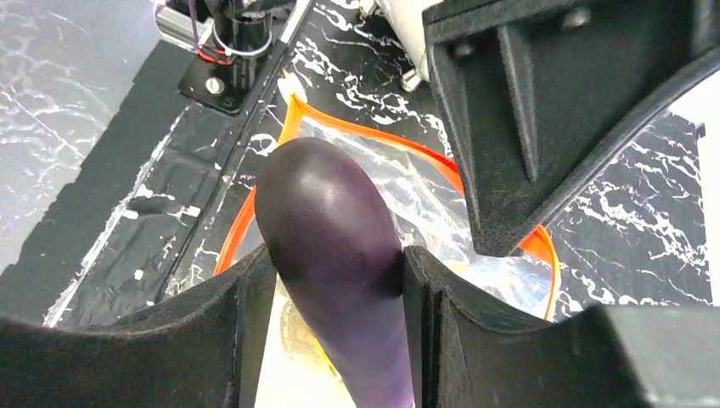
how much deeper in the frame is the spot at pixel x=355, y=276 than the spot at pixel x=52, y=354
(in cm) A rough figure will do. 9
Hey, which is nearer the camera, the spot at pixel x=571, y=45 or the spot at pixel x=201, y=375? spot at pixel x=201, y=375
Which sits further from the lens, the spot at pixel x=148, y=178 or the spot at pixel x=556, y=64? spot at pixel x=148, y=178
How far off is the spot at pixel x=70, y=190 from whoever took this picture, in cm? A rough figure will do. 34
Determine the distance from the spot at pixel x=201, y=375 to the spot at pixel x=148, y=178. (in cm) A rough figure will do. 35
